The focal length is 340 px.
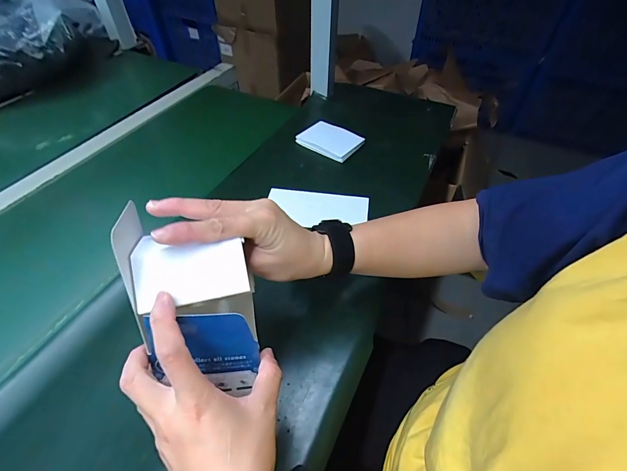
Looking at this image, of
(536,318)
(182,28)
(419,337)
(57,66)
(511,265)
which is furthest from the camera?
(182,28)

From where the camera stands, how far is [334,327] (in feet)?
1.28

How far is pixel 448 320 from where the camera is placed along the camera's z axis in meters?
0.62

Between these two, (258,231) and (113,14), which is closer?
(258,231)

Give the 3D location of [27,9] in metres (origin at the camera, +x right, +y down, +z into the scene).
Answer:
(-0.543, -0.428, 0.650)

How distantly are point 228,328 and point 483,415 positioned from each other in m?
0.18

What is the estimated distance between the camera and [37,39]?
2.099 ft

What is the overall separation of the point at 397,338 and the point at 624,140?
69.44 inches

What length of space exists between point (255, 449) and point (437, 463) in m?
0.14

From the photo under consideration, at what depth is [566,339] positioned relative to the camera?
0.20 m

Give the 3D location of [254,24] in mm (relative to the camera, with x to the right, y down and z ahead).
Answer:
(-283, -1017, 1631)

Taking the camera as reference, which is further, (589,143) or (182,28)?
(182,28)

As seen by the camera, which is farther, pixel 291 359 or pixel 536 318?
pixel 291 359

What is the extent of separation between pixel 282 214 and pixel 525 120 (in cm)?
190.3

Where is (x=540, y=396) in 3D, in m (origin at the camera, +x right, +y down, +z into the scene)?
(0.132, 0.094, 0.193)

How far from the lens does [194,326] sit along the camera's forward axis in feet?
0.79

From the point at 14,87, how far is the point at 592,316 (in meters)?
0.94

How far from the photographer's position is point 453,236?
334 millimetres

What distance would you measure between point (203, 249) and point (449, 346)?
42.2 cm

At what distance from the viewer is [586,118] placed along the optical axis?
159.1cm

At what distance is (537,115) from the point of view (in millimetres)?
1681

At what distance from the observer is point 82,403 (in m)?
0.36

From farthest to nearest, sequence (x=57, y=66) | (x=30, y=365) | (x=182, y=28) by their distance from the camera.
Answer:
(x=182, y=28) → (x=57, y=66) → (x=30, y=365)
